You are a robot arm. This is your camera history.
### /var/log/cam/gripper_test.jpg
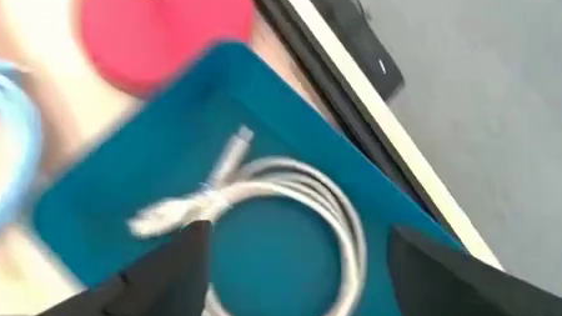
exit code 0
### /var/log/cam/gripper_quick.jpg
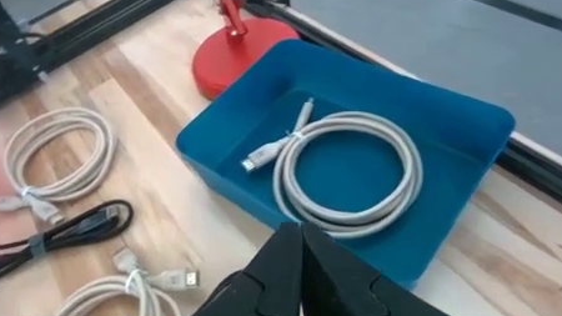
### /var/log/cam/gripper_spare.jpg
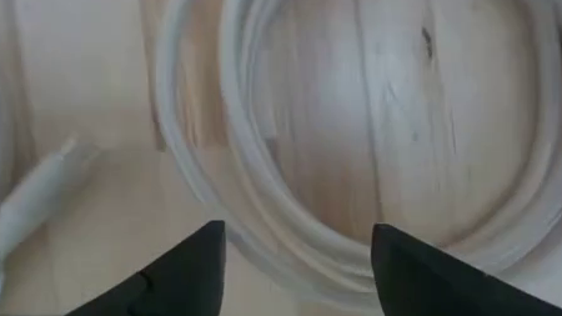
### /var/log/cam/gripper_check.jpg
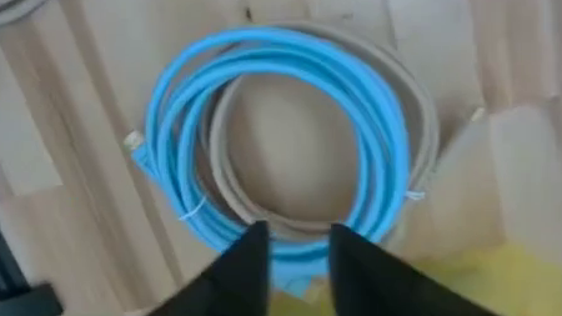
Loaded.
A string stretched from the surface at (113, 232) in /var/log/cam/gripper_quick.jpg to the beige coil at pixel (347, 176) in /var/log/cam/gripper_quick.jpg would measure 25.0 centimeters.
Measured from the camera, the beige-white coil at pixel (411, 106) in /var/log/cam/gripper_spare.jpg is 15.1 centimeters away.
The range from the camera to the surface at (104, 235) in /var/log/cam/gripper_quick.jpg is 41.3 centimeters.
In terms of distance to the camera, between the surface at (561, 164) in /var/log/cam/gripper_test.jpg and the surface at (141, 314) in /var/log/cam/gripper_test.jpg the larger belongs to the surface at (561, 164) in /var/log/cam/gripper_test.jpg.
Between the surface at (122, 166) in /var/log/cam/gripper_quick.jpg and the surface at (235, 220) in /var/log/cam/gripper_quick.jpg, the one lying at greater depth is the surface at (122, 166) in /var/log/cam/gripper_quick.jpg.
